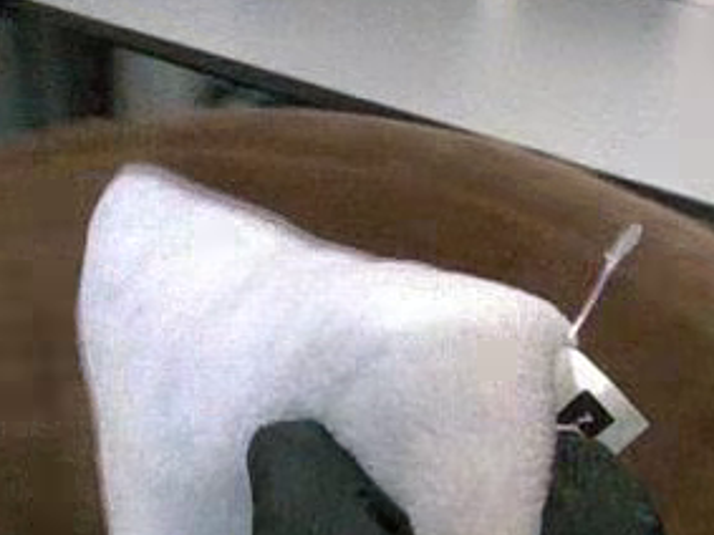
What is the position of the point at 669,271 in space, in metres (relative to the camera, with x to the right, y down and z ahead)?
(0.165, 0.003, 0.545)

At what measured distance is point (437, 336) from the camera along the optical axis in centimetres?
7.6

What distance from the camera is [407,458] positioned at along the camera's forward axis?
2.87 inches

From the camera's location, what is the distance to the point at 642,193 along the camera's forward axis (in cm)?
65.4

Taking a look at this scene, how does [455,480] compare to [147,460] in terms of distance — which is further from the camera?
[147,460]

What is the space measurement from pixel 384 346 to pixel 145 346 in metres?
0.055

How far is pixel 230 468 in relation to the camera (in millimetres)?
108

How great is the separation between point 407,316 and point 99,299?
0.071m

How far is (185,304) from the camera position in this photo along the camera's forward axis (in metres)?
0.122

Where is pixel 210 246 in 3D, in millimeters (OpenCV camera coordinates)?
(-18, -2, 127)

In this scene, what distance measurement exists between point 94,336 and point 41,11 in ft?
3.172

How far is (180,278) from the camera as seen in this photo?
0.125m

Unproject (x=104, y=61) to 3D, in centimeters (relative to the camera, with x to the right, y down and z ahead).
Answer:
(-25.3, -20.4, 105.7)

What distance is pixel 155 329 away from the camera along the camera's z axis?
125 millimetres

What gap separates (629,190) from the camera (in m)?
0.658

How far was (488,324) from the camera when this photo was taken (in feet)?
0.254

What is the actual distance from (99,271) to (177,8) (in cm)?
93.6

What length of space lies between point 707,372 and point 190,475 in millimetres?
429
